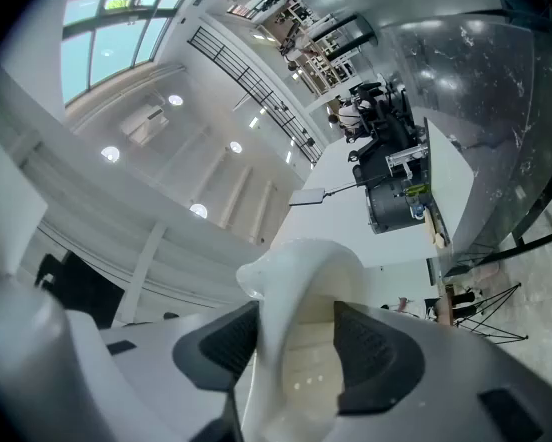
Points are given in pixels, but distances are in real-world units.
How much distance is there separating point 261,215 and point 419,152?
6446 mm

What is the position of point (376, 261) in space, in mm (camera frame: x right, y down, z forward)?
(945, 381, 1208)

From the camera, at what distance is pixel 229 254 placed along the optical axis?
1.818 metres

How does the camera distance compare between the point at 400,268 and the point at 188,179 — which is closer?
the point at 400,268

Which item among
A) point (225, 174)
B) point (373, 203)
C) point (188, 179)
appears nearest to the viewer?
point (373, 203)

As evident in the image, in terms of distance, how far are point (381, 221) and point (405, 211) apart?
0.952 ft

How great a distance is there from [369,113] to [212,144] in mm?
5719

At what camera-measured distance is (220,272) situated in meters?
1.782

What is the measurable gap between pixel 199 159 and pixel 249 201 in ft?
8.642

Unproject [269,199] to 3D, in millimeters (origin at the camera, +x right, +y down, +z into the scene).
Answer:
(-325, -1054, 7369)

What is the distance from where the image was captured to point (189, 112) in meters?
4.912

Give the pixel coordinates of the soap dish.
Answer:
(298,327)

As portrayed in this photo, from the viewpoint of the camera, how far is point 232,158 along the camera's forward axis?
640.5 centimetres

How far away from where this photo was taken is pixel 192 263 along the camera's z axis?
158.2cm

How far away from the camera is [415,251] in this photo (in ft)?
3.196

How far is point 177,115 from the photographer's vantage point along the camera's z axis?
4.502 m

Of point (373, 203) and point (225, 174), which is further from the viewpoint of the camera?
point (225, 174)

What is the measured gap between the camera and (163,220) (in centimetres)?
137.6
